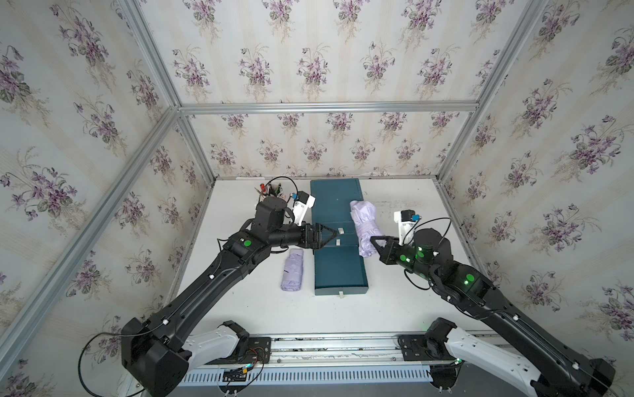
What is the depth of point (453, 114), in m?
1.024
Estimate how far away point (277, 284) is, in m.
0.882
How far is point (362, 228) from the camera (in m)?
0.726
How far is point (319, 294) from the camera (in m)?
0.848
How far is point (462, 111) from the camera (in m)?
1.014
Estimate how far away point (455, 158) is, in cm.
116.0
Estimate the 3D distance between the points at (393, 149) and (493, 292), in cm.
80.7
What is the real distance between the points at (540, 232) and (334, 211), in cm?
65.4
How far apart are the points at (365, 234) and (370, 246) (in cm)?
3.9
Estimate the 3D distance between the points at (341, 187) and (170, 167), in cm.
67.1
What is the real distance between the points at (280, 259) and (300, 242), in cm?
34.9
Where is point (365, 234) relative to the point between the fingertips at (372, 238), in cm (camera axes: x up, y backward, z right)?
1.2, -0.1, -1.9
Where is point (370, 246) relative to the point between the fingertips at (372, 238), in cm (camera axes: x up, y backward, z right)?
-1.9, 2.1, -0.8
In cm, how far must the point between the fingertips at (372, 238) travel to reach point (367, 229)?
3.0
